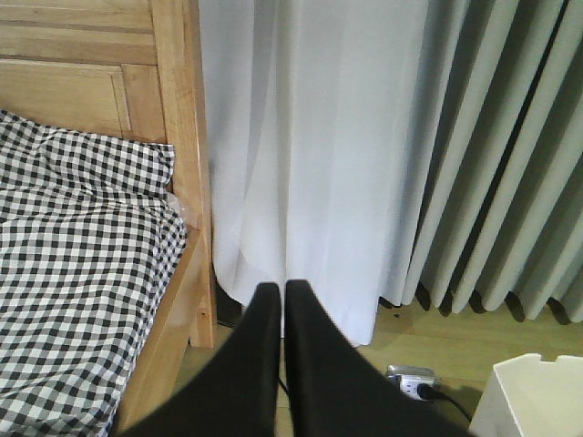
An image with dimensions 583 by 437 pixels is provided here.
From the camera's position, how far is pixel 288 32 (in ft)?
2.666

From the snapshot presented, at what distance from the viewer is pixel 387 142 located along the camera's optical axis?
92.7 centimetres

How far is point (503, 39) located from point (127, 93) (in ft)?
2.413

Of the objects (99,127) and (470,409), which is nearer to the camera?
(99,127)

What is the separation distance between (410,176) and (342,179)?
20.7cm

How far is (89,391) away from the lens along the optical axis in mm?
546

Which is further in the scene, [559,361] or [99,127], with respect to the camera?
[99,127]

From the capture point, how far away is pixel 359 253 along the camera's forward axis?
1051 millimetres

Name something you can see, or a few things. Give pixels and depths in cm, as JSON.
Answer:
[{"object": "power strip", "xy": [410, 381], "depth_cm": 113.4}]

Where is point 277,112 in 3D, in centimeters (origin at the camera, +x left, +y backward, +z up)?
(0.9, -91.7, 17.7)

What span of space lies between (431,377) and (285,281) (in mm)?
454

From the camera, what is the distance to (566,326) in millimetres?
1341

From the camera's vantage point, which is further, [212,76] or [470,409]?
[470,409]

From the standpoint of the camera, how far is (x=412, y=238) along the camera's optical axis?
1183 millimetres

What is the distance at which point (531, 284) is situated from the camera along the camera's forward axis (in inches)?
50.83

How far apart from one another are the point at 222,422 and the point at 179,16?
77.0cm

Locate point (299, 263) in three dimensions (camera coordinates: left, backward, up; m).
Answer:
(-0.040, -1.036, -0.148)

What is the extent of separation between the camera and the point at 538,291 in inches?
49.83
